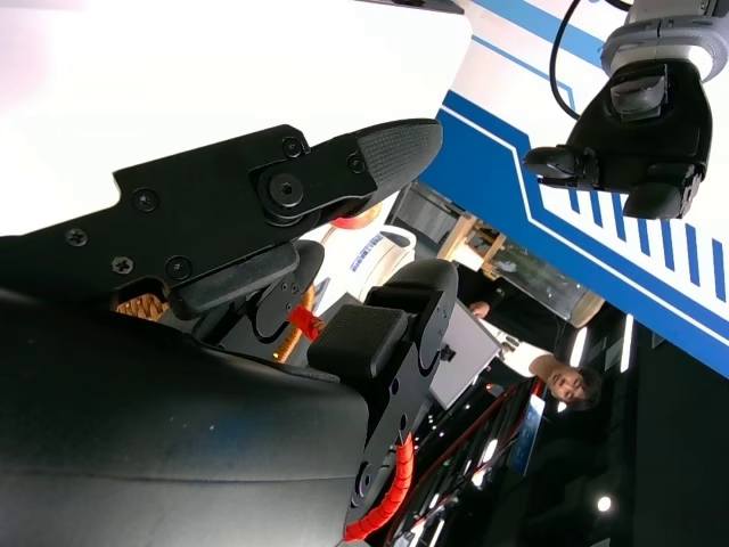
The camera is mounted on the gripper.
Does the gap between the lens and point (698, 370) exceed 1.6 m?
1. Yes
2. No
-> 1
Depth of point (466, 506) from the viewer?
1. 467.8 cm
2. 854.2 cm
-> 1
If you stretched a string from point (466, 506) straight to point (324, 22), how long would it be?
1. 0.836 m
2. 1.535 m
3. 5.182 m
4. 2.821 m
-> 3
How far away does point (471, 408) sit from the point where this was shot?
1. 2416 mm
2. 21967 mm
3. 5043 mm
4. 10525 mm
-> 3
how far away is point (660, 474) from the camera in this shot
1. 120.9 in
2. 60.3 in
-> 1
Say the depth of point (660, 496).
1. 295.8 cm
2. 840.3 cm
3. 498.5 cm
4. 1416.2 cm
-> 1
